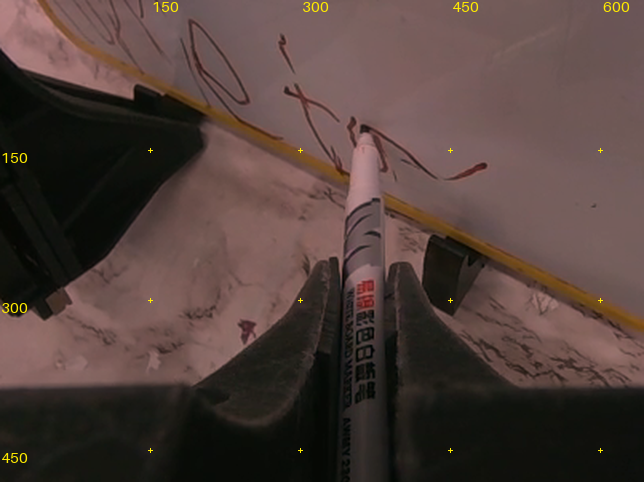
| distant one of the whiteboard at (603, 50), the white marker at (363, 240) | the white marker |
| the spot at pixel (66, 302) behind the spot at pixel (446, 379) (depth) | 13.6 centimetres |
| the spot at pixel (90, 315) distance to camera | 29.3 centimetres |
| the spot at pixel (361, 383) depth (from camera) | 10.3 centimetres |
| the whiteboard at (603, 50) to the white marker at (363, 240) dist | 6.7 centimetres |
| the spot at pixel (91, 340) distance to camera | 29.0 centimetres |
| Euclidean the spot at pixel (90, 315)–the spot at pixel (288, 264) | 10.0 centimetres |
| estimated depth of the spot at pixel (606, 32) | 11.1 centimetres |
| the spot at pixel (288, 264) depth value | 25.2 centimetres |
